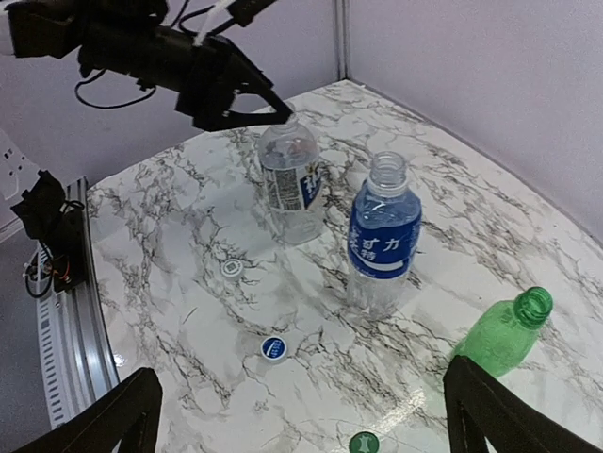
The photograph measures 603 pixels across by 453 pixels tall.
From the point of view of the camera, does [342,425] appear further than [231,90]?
Yes

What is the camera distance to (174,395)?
0.319m

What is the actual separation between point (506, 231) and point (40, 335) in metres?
0.735

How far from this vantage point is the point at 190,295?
16.15 inches

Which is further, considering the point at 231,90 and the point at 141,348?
the point at 141,348

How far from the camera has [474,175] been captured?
0.514 meters

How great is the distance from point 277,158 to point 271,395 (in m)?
0.258

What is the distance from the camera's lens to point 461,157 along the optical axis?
0.550m

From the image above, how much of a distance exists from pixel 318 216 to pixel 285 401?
0.233 m

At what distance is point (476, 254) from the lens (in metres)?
0.406

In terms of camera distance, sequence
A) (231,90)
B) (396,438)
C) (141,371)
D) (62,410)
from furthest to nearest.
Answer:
(62,410)
(396,438)
(231,90)
(141,371)

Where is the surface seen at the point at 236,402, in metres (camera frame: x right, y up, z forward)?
(-0.062, -0.192, 0.312)

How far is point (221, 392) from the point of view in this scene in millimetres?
321

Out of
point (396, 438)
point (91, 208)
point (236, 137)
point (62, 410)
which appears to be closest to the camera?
point (396, 438)

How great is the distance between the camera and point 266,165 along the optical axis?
359mm

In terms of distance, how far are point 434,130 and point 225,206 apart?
0.444 m

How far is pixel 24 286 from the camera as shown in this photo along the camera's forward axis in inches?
17.52

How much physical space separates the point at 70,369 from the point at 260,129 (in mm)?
565

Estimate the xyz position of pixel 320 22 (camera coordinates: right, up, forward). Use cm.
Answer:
(7.0, 51.7, 72.6)

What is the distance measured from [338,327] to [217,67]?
0.985ft

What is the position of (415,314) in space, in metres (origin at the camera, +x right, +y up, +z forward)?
(0.146, -0.108, 0.361)

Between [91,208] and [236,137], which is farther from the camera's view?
[236,137]

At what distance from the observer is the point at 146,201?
0.556m
